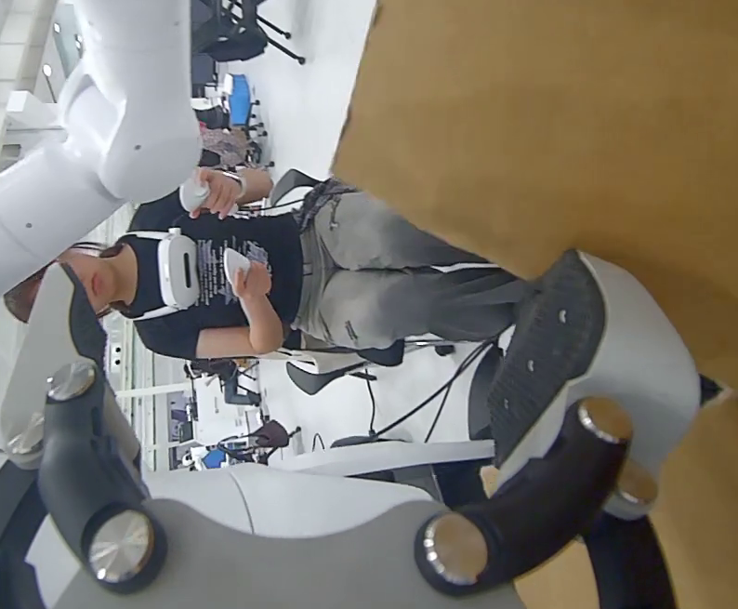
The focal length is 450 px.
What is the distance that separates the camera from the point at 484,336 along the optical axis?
2.738ft

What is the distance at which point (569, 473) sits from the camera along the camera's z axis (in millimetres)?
72

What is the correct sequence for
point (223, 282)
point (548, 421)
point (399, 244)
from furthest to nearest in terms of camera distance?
point (223, 282) > point (399, 244) > point (548, 421)

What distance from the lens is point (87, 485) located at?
0.07 metres

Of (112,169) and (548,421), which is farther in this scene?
(112,169)

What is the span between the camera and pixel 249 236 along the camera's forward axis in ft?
3.40

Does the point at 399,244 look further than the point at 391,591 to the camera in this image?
Yes

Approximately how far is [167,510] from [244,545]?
1.2 centimetres

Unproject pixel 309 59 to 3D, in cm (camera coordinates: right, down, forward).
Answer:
(-39.1, -157.1, 265.6)

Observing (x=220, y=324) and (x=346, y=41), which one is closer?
(x=220, y=324)

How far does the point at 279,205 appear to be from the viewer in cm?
114.8

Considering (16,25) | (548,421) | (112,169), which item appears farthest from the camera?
(16,25)

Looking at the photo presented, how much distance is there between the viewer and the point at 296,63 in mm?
2878

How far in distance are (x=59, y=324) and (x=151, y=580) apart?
0.198 ft

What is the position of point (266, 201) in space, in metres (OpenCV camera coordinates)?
(-0.289, -0.279, 1.176)

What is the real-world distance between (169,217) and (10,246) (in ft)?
2.26

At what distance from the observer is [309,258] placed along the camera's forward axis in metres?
1.05

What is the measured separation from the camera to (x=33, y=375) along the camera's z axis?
0.273 feet

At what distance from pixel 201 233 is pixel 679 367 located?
1.05m

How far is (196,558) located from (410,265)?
2.741 ft

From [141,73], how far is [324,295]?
0.78 meters

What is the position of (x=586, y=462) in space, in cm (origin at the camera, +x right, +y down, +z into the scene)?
(3.2, 2.3, 7.3)

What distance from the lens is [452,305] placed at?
0.81 metres
